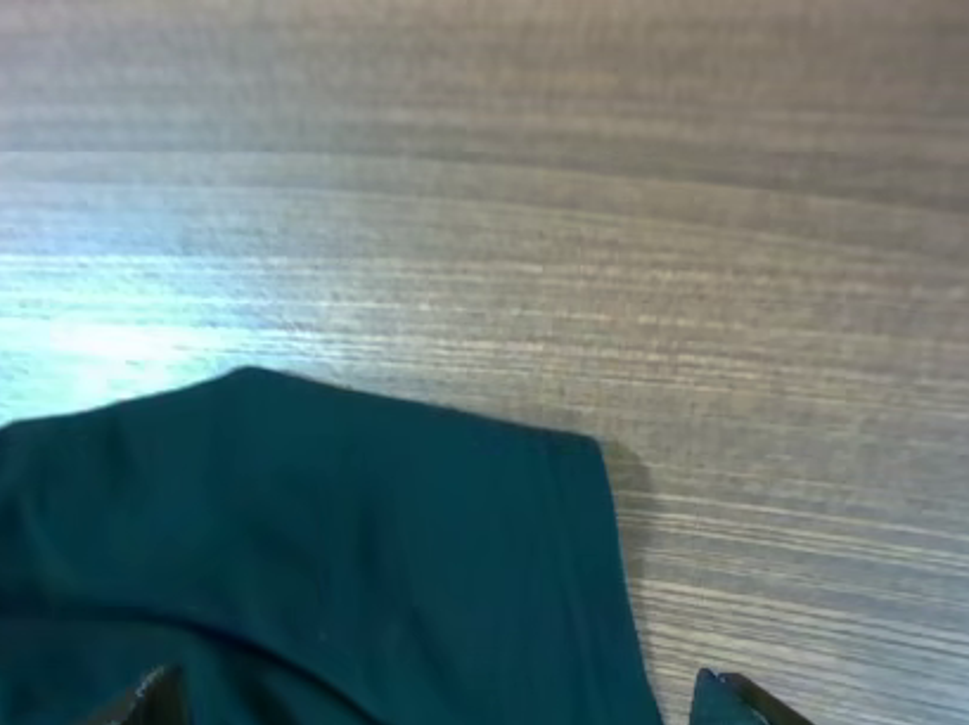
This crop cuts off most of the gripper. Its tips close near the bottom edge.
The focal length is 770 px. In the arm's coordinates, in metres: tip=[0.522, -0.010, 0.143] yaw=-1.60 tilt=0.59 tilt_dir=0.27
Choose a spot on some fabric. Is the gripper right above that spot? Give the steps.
Fabric: pixel (290, 534)
Spot straight below the gripper: (553, 597)
Offset right in the picture ≈ -0.090 m
Offset up in the picture ≈ 0.019 m
Picture right, in the arm's axes = (cos(yaw), sin(yaw)) = (cos(-1.60), sin(-1.60)) = (-0.029, -1.000)
Picture up, in the arm's axes = (-sin(yaw), cos(yaw)) = (1.000, -0.029)
Move = offset right · picture right + offset up · picture up = -0.090 · (-0.029, -1.000) + 0.019 · (1.000, -0.029) = (0.022, 0.089) m
Goal = tip + move = (0.522, -0.010) + (0.022, 0.089) = (0.544, 0.079) m
Length of the move = √(0.022² + 0.089²) = 0.092 m
Lined up (within 0.02 m)? 0.092 ≥ 0.02, so no
